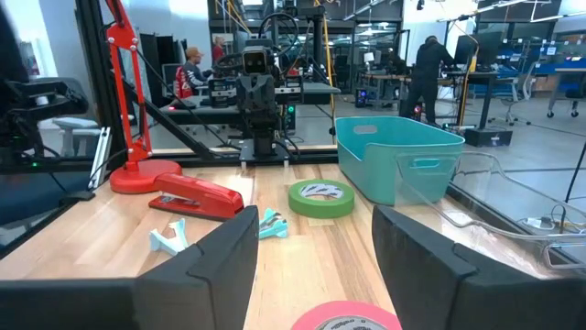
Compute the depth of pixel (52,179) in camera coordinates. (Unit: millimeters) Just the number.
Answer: 718
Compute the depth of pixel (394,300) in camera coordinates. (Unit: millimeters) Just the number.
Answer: 89
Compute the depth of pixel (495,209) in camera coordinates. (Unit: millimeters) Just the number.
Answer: 494
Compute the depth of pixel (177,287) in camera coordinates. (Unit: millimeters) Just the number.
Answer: 43
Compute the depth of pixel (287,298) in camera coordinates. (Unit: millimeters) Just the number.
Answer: 329
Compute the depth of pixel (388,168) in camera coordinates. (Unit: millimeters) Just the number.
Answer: 504
